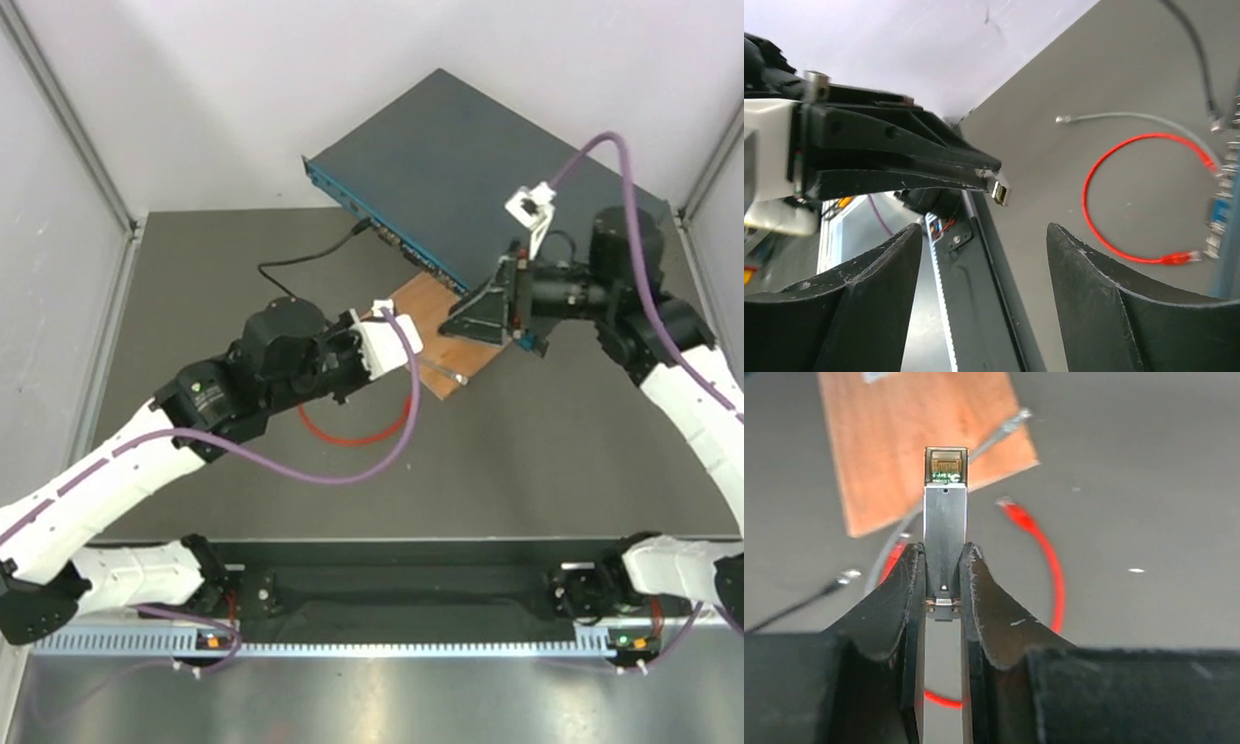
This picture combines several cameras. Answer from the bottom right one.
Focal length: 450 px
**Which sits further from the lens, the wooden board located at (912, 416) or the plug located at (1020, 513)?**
That would be the wooden board.

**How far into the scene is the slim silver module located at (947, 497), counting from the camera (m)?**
Approximately 0.139 meters.

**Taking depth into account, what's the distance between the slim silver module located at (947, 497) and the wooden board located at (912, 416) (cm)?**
roughly 37.9 centimeters

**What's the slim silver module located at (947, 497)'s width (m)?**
It measures about 0.013 meters.

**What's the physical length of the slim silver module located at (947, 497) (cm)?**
I make the slim silver module located at (947, 497) about 5.4 centimeters.

